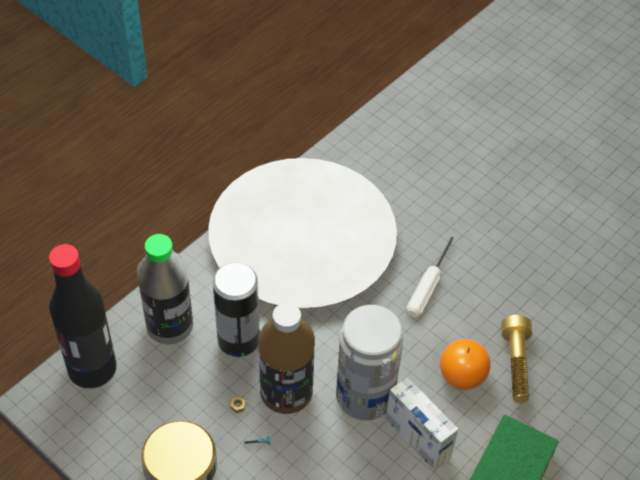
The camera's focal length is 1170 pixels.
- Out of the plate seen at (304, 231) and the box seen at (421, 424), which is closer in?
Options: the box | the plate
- the box
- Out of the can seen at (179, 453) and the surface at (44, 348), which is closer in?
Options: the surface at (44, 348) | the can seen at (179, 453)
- the can seen at (179, 453)
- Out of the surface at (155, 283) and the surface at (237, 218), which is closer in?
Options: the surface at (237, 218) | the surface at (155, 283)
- the surface at (155, 283)
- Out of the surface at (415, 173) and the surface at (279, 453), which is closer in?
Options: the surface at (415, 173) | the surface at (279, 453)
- the surface at (279, 453)
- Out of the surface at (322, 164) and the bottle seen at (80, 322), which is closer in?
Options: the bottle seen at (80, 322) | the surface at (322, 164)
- the bottle seen at (80, 322)
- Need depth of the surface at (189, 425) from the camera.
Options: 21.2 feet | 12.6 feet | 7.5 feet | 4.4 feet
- 4.4 feet
